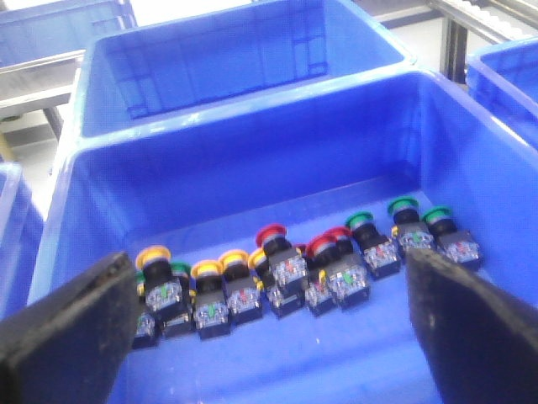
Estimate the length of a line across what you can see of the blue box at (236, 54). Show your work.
Actual size ≈ 42.2 cm
Edges: (75, 96), (372, 20)
Apparent size = √((372 - 75)² + (96 - 20)²) = 307 px
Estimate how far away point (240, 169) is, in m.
0.510
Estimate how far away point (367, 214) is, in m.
0.497
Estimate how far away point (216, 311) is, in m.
0.428
